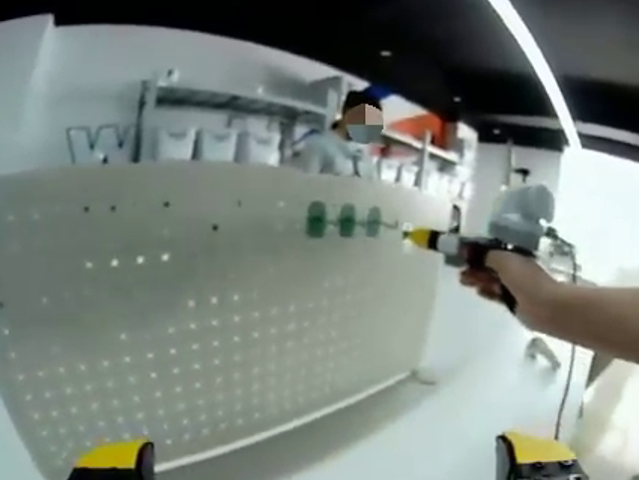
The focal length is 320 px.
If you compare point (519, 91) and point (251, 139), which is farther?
point (519, 91)

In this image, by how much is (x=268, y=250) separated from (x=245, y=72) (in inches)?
114.88

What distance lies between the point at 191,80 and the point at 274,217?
107.08 inches

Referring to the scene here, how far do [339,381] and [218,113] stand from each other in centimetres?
268.5

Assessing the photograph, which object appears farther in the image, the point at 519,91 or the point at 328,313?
the point at 519,91

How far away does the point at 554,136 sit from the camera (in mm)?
4076

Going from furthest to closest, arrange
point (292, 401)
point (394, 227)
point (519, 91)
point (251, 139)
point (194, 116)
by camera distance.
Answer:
point (519, 91)
point (194, 116)
point (251, 139)
point (394, 227)
point (292, 401)

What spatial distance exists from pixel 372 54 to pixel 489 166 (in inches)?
115.81

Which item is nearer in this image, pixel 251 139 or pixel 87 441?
pixel 87 441

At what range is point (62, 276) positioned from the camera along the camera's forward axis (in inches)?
8.76

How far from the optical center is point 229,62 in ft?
8.460

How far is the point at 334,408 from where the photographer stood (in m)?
0.484

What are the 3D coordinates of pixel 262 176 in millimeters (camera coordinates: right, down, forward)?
(-61, -69, 336)

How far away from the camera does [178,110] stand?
235.6 cm

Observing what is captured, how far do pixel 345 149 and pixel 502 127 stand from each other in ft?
14.286

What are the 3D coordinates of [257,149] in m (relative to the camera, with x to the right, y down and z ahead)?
(-0.457, -0.687, 2.316)

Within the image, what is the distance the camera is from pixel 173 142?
1.908 meters

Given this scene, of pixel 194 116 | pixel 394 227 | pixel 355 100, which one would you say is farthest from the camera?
pixel 194 116

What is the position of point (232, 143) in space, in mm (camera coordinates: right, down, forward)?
(-624, -713, 2200)

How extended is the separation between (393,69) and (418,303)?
3562mm

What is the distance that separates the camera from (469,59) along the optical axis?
288.9 centimetres

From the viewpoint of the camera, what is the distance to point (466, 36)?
8.158 ft

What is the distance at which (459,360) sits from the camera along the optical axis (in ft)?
2.249
